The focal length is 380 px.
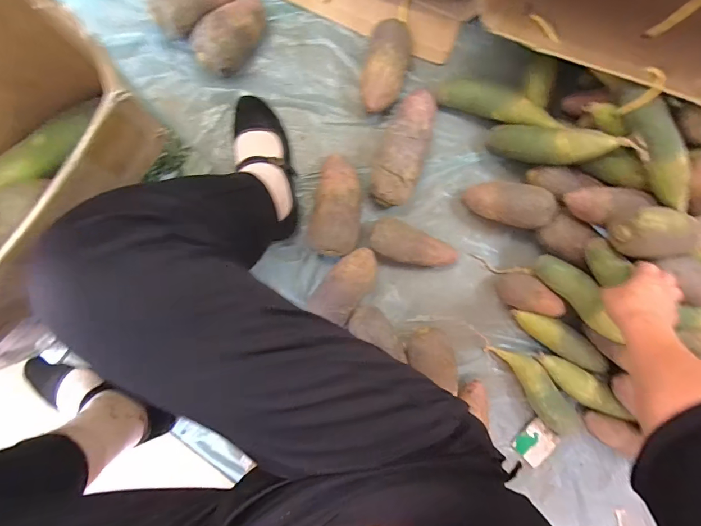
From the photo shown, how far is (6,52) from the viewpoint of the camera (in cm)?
34.1

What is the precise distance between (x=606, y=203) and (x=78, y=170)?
2.235 feet

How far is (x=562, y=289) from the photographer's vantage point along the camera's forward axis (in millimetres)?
625

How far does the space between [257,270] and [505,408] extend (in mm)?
523

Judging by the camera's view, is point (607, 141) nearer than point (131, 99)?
No

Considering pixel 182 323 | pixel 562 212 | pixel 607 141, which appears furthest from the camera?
pixel 562 212

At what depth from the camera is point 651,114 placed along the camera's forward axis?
55.6 centimetres

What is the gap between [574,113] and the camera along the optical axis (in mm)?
701

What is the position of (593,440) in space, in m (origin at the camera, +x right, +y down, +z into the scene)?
(0.454, 0.332, 0.704)

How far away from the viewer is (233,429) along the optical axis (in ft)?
0.998

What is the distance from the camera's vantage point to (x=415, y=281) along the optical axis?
0.688 m

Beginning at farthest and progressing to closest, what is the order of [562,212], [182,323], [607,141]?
[562,212] > [607,141] > [182,323]

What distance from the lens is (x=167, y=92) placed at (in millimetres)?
630

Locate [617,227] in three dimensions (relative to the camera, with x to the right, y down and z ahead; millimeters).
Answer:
(396, -53, 559)

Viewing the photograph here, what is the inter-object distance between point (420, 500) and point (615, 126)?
2.037 feet

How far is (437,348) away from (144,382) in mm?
442

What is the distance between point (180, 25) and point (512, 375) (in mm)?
813

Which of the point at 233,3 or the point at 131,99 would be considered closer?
the point at 131,99

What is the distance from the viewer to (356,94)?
2.195 feet

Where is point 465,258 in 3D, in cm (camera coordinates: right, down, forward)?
(21.0, -0.8, 69.0)

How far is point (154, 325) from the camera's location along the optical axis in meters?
0.276

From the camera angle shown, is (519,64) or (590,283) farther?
(519,64)

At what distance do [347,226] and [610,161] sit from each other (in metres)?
0.444
